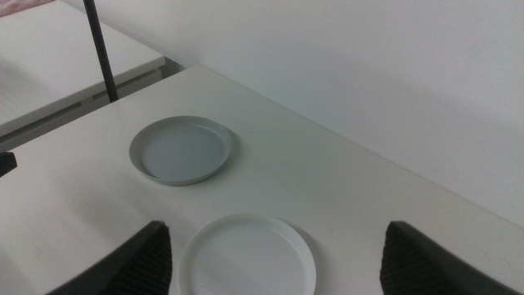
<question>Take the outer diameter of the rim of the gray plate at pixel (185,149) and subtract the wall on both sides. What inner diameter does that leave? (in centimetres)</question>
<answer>17</answer>
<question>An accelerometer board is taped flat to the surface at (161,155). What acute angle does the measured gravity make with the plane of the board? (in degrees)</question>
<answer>89</answer>
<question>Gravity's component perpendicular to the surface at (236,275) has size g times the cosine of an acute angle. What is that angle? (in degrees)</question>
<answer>1</answer>
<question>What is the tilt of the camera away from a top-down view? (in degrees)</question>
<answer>49</answer>
